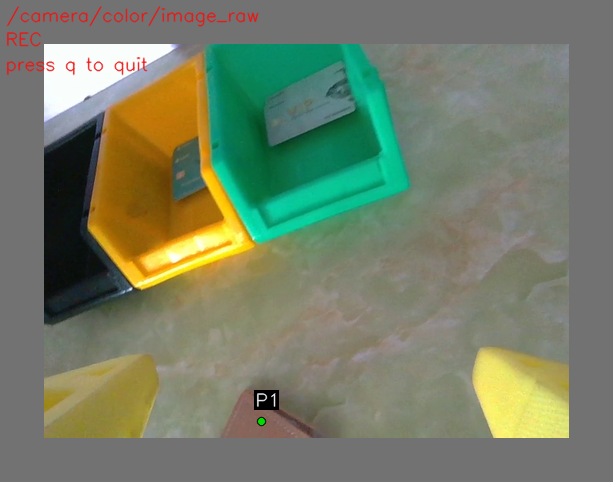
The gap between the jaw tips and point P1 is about sixteen centimetres.
